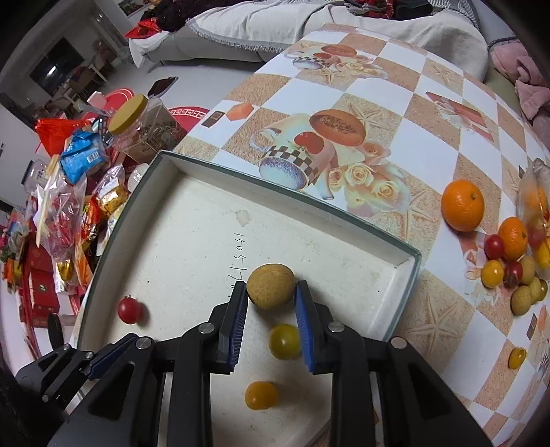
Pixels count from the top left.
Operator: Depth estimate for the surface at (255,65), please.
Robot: From the look of it, the surface at (255,65) is 108.0 cm from the camera.
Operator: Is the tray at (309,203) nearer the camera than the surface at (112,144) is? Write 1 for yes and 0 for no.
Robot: 1
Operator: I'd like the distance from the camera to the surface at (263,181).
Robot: The surface at (263,181) is at a depth of 12.5 cm.
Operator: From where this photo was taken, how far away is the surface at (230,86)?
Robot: Along the camera's viewing axis, the surface at (230,86) is 106.1 cm out.
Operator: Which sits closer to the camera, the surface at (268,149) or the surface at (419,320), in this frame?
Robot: Looking at the surface at (268,149) and the surface at (419,320), what sits nearer the lens is the surface at (419,320).
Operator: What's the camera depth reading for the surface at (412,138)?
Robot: Measured from the camera, the surface at (412,138) is 14.6 cm away.
